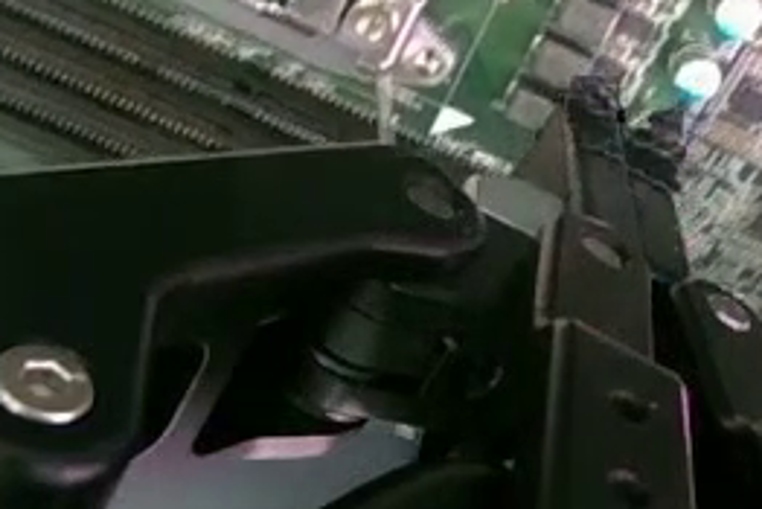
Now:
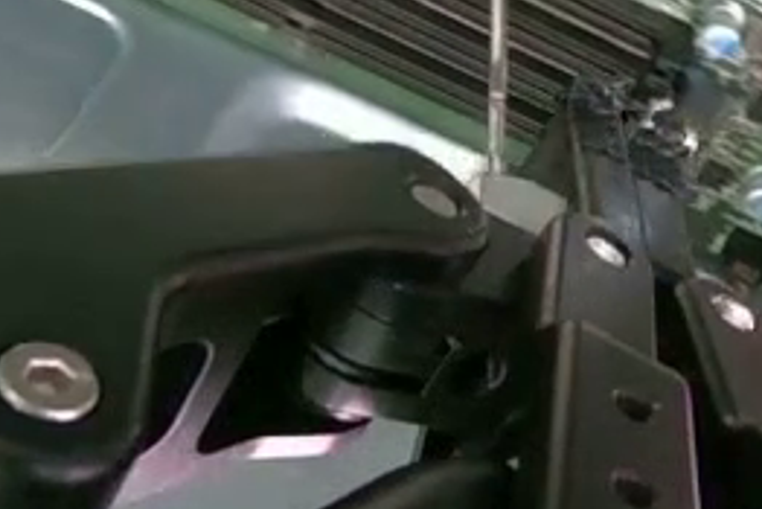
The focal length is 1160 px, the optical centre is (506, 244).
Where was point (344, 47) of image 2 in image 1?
hidden
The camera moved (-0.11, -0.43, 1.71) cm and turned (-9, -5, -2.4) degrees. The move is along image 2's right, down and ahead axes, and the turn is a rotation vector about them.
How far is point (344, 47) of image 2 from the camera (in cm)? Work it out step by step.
Same point in image 1: hidden, so can't triangulate
Depth by eye ≈ 22.5 cm
